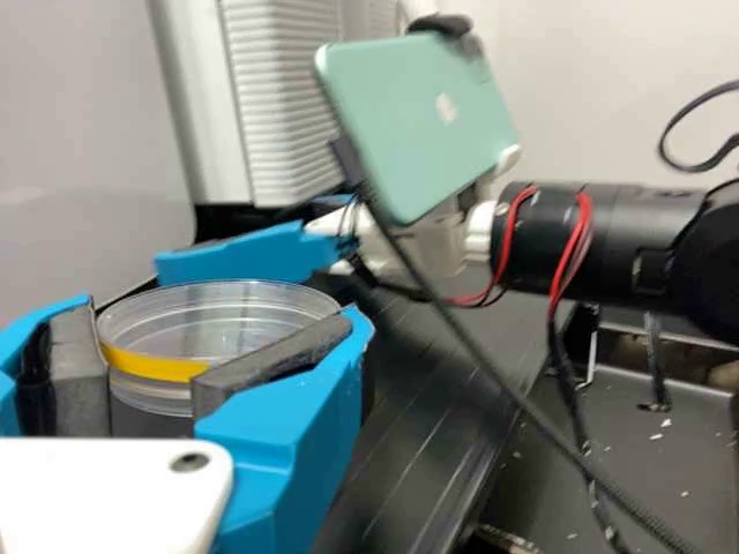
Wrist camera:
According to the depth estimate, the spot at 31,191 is three hundred three millimetres from the camera.
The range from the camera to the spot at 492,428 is two hundred fourteen millimetres.
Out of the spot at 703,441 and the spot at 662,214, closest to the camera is the spot at 662,214.
